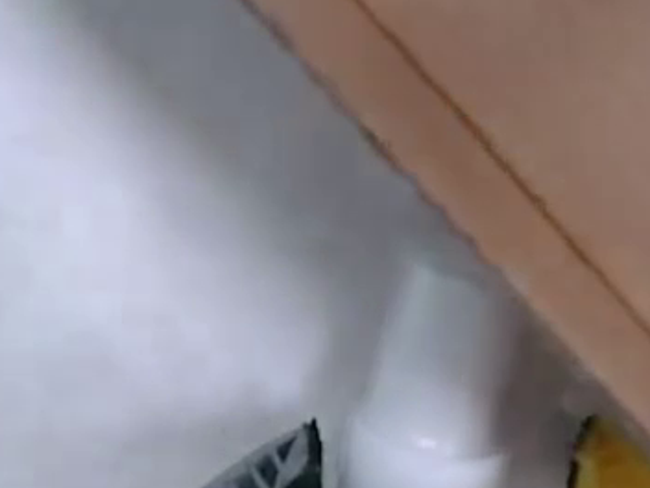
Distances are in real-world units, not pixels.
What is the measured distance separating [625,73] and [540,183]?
1.9 cm

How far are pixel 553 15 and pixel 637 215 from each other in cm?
3.0

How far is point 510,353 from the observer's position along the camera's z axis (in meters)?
0.116

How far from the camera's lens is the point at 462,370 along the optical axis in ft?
0.372

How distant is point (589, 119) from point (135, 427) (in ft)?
0.280

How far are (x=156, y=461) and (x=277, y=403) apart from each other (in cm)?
2.3

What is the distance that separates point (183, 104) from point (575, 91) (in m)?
0.057

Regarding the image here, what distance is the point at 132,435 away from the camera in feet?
0.449

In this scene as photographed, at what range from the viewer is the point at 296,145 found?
0.415 ft

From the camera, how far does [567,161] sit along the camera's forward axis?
0.117 m

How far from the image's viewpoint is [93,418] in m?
0.137

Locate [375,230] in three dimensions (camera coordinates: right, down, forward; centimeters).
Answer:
(0.8, -0.2, 12.6)

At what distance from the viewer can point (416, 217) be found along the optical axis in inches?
4.91

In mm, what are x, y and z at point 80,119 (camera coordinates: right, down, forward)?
(-37, -19, 132)

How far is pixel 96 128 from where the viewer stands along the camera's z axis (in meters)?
0.132

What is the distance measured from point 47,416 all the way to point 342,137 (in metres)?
0.067

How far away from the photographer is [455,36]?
0.387 feet

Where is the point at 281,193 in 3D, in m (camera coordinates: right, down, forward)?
(-0.006, -0.008, 0.128)
